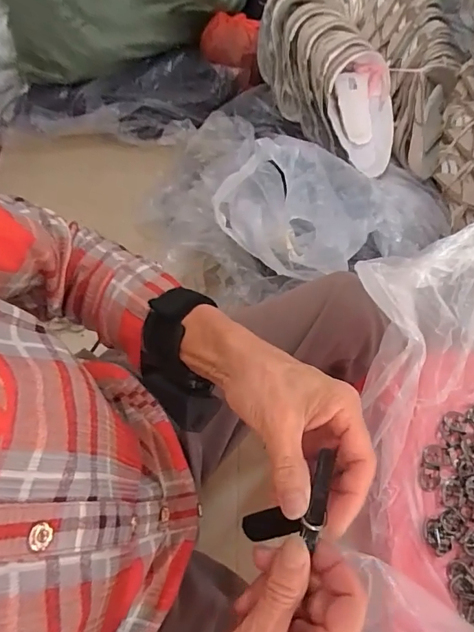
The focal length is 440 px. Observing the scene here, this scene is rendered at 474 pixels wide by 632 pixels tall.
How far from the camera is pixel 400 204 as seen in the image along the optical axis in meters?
0.835

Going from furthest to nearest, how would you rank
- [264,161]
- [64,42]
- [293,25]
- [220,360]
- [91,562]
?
[64,42] → [293,25] → [264,161] → [220,360] → [91,562]

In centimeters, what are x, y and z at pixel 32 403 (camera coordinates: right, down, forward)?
(-9.6, 4.6, 23.2)

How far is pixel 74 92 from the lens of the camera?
1.305 m

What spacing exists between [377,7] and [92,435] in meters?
1.072

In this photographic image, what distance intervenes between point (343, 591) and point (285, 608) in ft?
0.104

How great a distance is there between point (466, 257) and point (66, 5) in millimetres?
1474

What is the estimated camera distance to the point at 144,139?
1.236 metres

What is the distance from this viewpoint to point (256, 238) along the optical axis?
81.4 cm

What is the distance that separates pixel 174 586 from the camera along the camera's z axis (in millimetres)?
366

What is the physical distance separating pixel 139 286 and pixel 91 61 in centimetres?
130.1

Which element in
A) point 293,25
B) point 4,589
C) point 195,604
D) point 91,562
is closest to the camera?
point 4,589

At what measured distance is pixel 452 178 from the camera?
83.2cm

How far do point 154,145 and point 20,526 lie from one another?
114.0cm

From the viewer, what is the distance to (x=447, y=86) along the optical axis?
0.904 metres

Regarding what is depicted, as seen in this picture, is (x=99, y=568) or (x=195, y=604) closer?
(x=99, y=568)

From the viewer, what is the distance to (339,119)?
2.905ft

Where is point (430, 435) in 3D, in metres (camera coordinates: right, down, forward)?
(0.166, 0.102, 0.336)

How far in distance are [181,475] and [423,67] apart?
91.0 cm

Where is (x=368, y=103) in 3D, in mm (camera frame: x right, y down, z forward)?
(284, -427, 890)

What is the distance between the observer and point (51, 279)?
0.344 metres

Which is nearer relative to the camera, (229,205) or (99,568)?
(99,568)

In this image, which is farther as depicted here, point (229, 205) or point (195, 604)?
point (229, 205)
